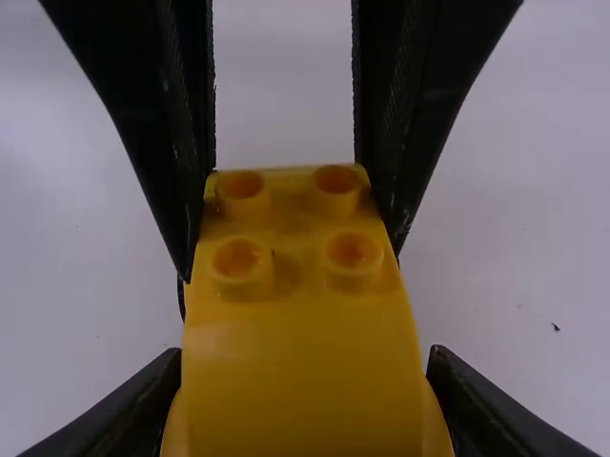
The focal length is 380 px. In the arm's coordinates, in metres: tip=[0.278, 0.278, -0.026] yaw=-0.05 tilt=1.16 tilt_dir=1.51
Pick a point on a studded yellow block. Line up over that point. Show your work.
Studded yellow block: at (301, 364)
Where the gripper would land: (308, 369)
Offset right in the picture: about -0.002 m
Offset up in the picture: about -0.015 m
Picture right, in the arm's axes = (cos(yaw), sin(yaw)) = (cos(-0.05), sin(-0.05)) = (0.999, -0.050)
Picture up, in the arm's axes = (-sin(yaw), cos(yaw)) = (0.050, 0.999)
Move = offset right * picture right + offset up * picture up = -0.002 * (0.999, -0.050) + (-0.015) * (0.050, 0.999) = (-0.003, -0.015) m
New position = tip + move = (0.278, 0.278) + (-0.003, -0.015) = (0.275, 0.263) m
Distance to move = sqrt((-0.003)^2 + (-0.015)^2) = 0.015 m
Lined up before the move (within 0.02 m)? 0.015 < 0.02, so yes
